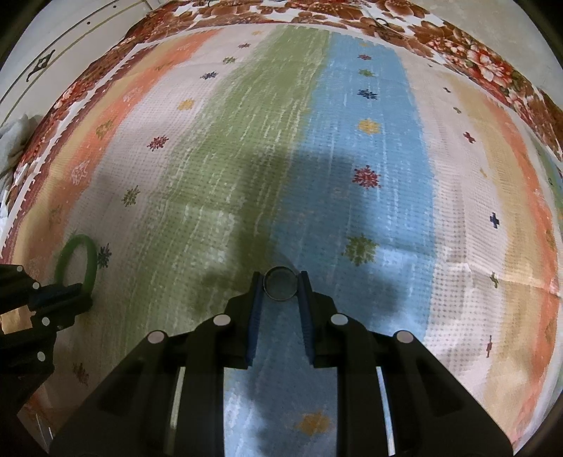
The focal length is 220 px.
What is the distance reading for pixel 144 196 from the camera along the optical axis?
15.3cm

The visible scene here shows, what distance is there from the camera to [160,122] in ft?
0.614

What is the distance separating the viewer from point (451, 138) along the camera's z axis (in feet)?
0.552

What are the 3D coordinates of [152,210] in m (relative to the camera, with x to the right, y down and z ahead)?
(-0.102, -0.013, 0.148)

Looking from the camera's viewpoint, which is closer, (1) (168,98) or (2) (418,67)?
(1) (168,98)

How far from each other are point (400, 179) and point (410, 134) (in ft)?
0.205

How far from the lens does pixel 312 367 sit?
0.349ft

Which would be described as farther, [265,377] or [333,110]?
[333,110]

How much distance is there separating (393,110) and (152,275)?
26.5 centimetres

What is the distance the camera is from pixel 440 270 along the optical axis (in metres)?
0.121

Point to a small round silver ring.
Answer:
(280, 283)

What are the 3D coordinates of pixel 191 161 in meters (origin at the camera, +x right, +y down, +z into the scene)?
(-0.075, -0.055, 0.163)

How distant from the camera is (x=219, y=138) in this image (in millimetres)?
171

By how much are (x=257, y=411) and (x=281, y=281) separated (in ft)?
0.286

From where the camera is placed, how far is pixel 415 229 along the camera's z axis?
0.438 feet

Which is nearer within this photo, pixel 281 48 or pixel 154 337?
pixel 154 337

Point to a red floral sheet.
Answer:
(475, 53)

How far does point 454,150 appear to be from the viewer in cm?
16.2

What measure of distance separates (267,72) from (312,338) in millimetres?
268
